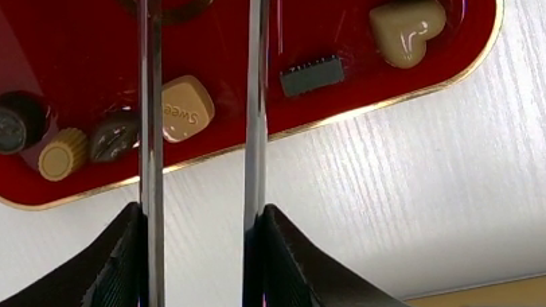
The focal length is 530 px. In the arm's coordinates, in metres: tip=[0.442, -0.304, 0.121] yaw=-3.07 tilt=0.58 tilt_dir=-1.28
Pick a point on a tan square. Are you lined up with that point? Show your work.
Tan square: at (187, 108)
Where the gripper would land: (232, 134)
Error right in the picture ≈ -0.019 m
Error up in the picture ≈ 0.010 m
Picture right, in the arm's axes = (cos(yaw), sin(yaw)) = (cos(-3.07), sin(-3.07)) = (-0.997, -0.072)
Picture up, in the arm's axes = (-sin(yaw), cos(yaw)) = (0.072, -0.997)
Move = error right × picture right + error up × picture up = -0.019 × (-0.997, -0.072) + 0.010 × (0.072, -0.997) = (0.020, -0.009) m
New position = tip + move = (0.442, -0.304) + (0.020, -0.009) = (0.462, -0.313) m
Length of the move = √(0.020² + (-0.009)²) = 0.022 m
Lined up (within 0.02 m)? 0.022 ≥ 0.02, so no
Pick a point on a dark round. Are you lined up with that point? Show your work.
Dark round: at (14, 121)
Where the gripper would land: (232, 134)
Error right in the picture ≈ -0.100 m
Error up in the picture ≈ 0.002 m
Picture right, in the arm's axes = (cos(yaw), sin(yaw)) = (cos(-3.07), sin(-3.07)) = (-0.997, -0.072)
Picture up, in the arm's axes = (-sin(yaw), cos(yaw)) = (0.072, -0.997)
Move = error right × picture right + error up × picture up = -0.100 × (-0.997, -0.072) + 0.002 × (0.072, -0.997) = (0.100, 0.005) m
New position = tip + move = (0.442, -0.304) + (0.100, 0.005) = (0.542, -0.299) m
Length of the move = √(0.100² + 0.005²) = 0.100 m
Lined up (within 0.02 m)? 0.100 ≥ 0.02, so no
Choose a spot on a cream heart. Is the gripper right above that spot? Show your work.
Cream heart: at (404, 31)
Where the gripper would land: (232, 134)
Error right in the picture ≈ 0.068 m
Error up in the picture ≈ 0.045 m
Picture right, in the arm's axes = (cos(yaw), sin(yaw)) = (cos(-3.07), sin(-3.07)) = (-0.997, -0.072)
Picture up, in the arm's axes = (-sin(yaw), cos(yaw)) = (0.072, -0.997)
Move = error right × picture right + error up × picture up = 0.068 × (-0.997, -0.072) + 0.045 × (0.072, -0.997) = (-0.065, -0.050) m
New position = tip + move = (0.442, -0.304) + (-0.065, -0.050) = (0.377, -0.354) m
Length of the move = √((-0.065)² + (-0.050)²) = 0.082 m
Lined up (within 0.02 m)? 0.082 ≥ 0.02, so no
